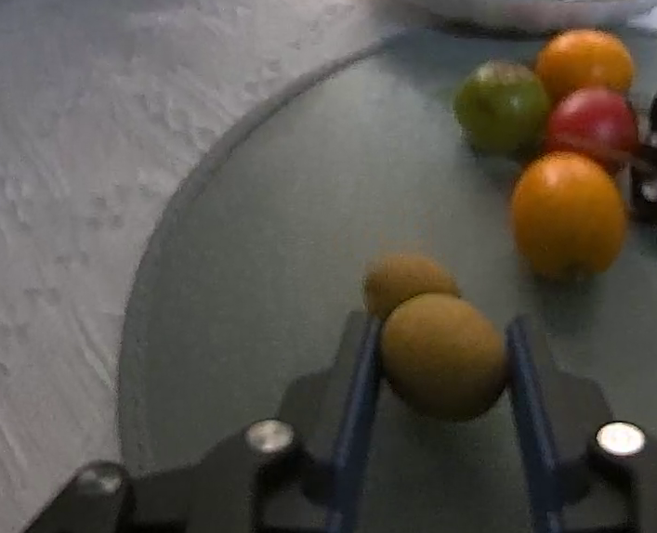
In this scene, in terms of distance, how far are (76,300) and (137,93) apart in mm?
104

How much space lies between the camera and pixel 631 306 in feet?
0.477

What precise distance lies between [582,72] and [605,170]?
4.1 cm

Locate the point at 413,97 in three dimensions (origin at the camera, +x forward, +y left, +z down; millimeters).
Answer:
(209, -32, -64)

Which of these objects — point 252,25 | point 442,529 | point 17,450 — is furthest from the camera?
point 252,25

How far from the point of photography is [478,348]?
0.106m

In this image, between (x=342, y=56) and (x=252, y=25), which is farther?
(x=252, y=25)

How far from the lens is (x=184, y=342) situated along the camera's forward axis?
156 millimetres

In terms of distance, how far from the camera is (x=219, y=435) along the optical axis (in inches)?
5.48

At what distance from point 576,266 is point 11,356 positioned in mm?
168

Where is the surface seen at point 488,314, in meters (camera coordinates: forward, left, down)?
(0.151, -0.043, 0.014)

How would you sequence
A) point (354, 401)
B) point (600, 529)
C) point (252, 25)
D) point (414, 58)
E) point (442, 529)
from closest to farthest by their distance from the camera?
point (600, 529) → point (354, 401) → point (442, 529) → point (414, 58) → point (252, 25)

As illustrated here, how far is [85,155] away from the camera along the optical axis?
0.209m

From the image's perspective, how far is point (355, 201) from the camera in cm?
18.1

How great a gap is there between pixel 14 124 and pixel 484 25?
21.5 centimetres

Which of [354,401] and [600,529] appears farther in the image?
[354,401]

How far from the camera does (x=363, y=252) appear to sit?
16.8 cm

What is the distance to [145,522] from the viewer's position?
7.2 cm

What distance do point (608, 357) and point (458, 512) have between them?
5.8 centimetres

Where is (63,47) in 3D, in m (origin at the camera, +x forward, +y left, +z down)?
(0.260, 0.144, -0.107)

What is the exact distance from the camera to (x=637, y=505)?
60mm

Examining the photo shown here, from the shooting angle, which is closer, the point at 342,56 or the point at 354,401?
the point at 354,401

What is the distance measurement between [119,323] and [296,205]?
2.66 inches
